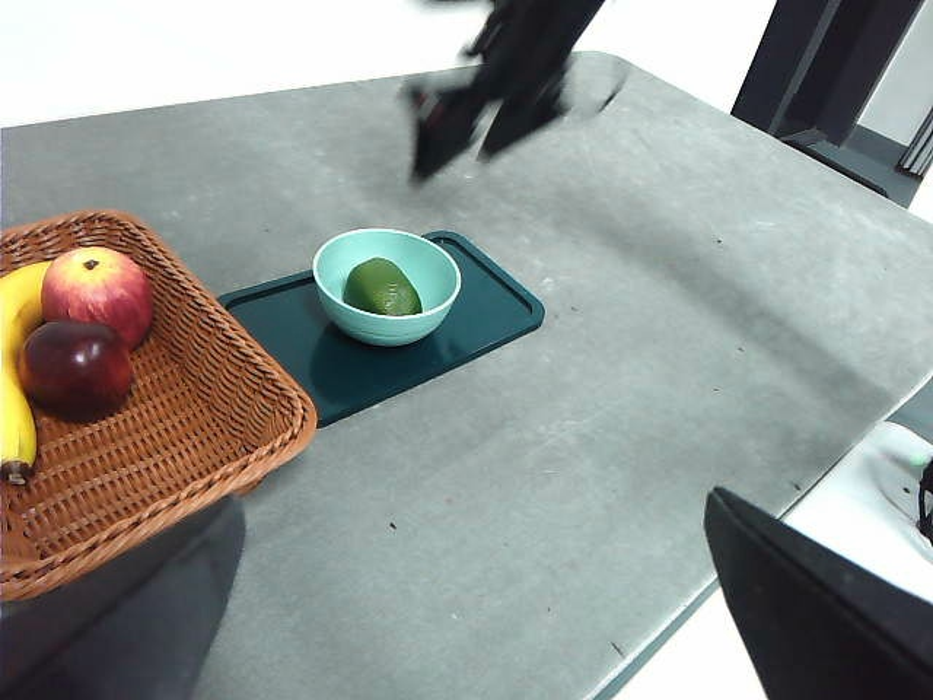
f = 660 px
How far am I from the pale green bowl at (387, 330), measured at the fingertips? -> about 16.1 inches
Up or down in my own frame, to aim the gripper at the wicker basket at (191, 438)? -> down
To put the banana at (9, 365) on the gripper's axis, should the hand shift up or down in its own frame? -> down
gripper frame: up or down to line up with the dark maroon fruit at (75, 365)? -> down
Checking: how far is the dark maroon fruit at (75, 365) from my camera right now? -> about 16.1 inches
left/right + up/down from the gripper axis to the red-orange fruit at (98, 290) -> 10.0 inches to the left; 1.9 inches down
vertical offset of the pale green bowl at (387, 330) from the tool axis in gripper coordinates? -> 3.8 inches down
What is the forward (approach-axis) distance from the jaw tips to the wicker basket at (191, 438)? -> about 11.5 inches
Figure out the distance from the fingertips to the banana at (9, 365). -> about 16.6 inches
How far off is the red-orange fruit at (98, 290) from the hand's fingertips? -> about 16.4 inches
